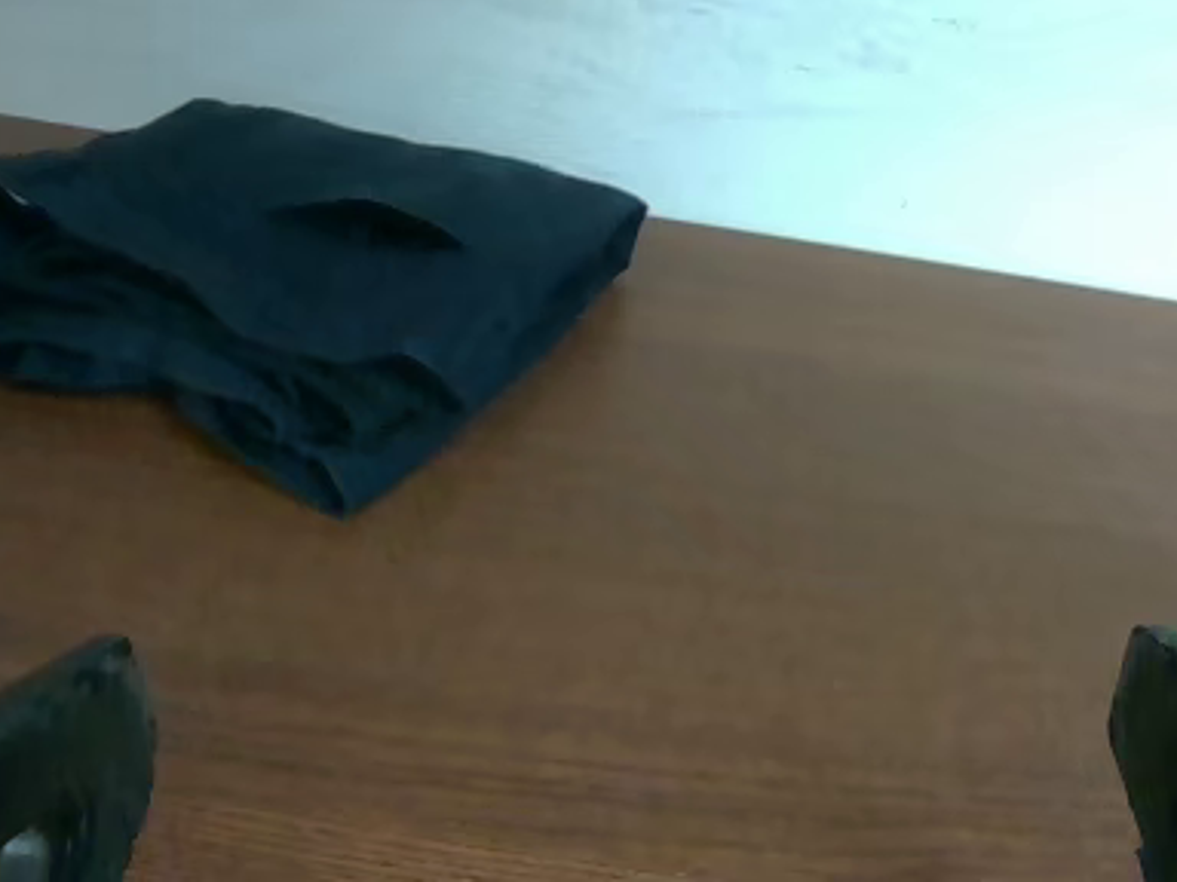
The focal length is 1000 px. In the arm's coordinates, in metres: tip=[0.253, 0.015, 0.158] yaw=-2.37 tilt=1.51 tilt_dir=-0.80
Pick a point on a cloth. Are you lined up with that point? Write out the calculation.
Cloth: at (292, 271)
Spot straight below the gripper: below the picture
Gap right in the picture ≈ -0.133 m
Gap up in the picture ≈ 0.315 m
Picture right, in the arm's axes = (cos(yaw), sin(yaw)) = (cos(-2.37), sin(-2.37)) = (-0.717, -0.697)
Picture up, in the arm's axes = (-sin(yaw), cos(yaw)) = (0.697, -0.717)
Move = gap right × picture right + gap up × picture up = -0.133 × (-0.717, -0.697) + 0.315 × (0.697, -0.717) = (0.315, -0.133) m
Target = tip + move = (0.253, 0.015) + (0.315, -0.133) = (0.568, -0.118) m
Length of the move = √(0.315² + (-0.133)²) = 0.342 m
Lined up (within 0.02 m)? 0.342 ≥ 0.02, so no
